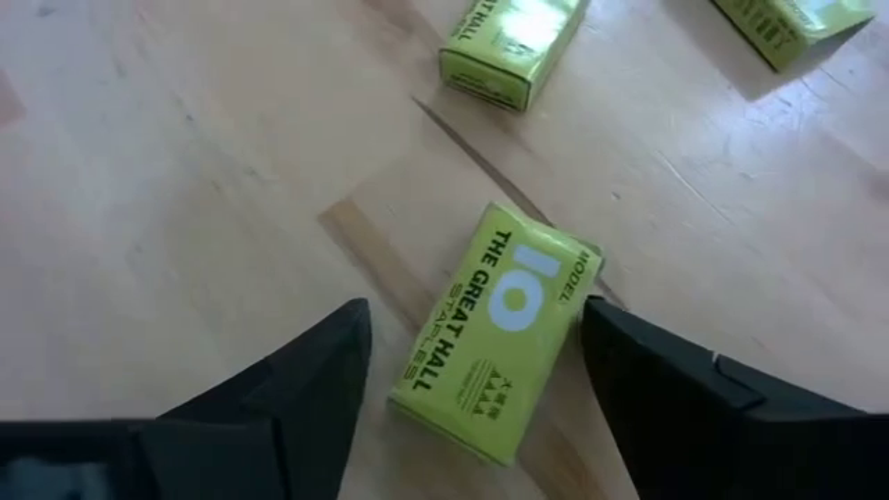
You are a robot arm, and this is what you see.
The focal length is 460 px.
[request] How far apart are the wooden table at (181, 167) and the yellow-green staple box at (499, 332) in real space, point to point? Report lengths in millimeters. Return JSON.
[reply] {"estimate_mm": 89}
[request] For a two-finger grasp, how wide is the yellow-green staple box? Report lengths in millimeters. Return JSON.
[reply] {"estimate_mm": 26}
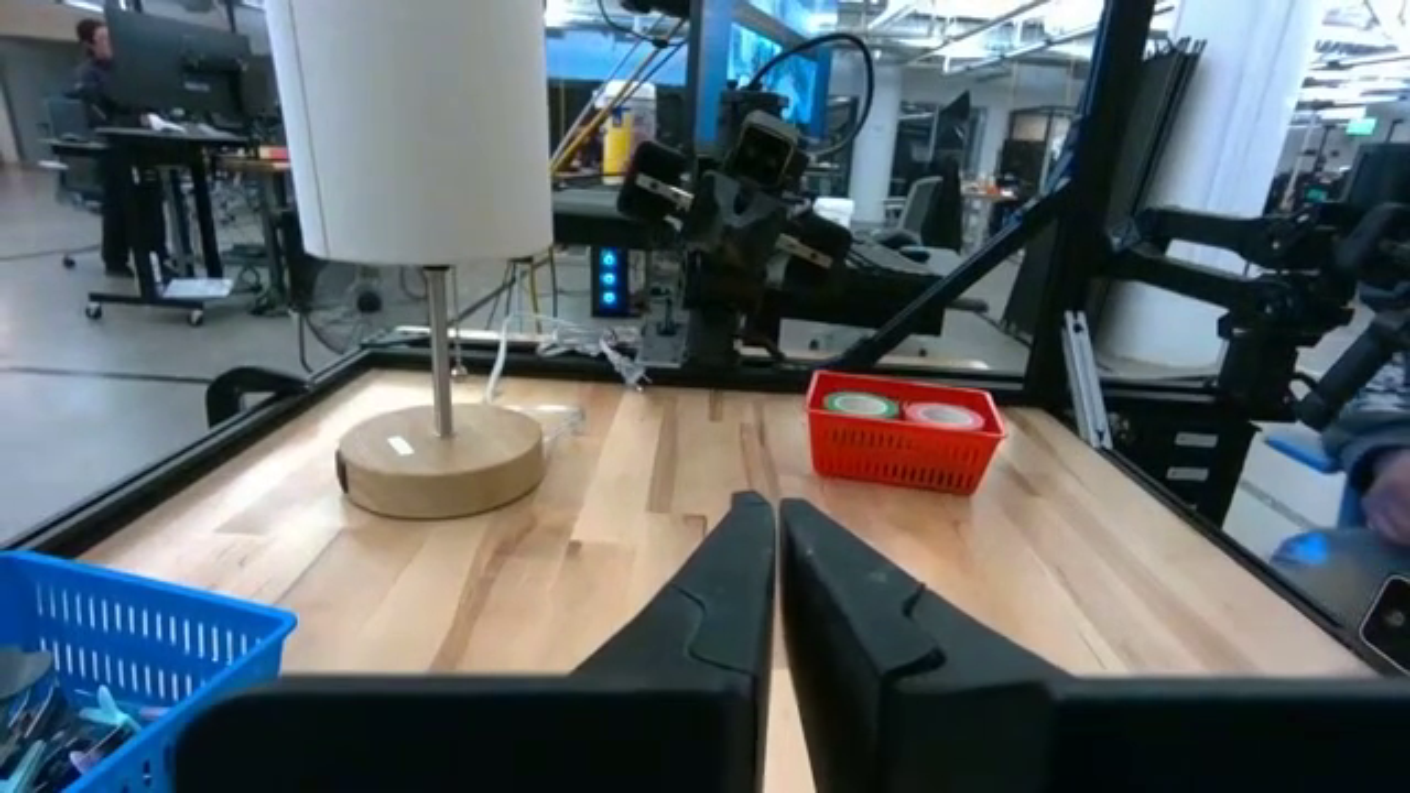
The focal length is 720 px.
[request] For a two-finger grasp, how wide is the red basket? Report lengths in millimeters. Return JSON.
[reply] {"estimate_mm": 151}
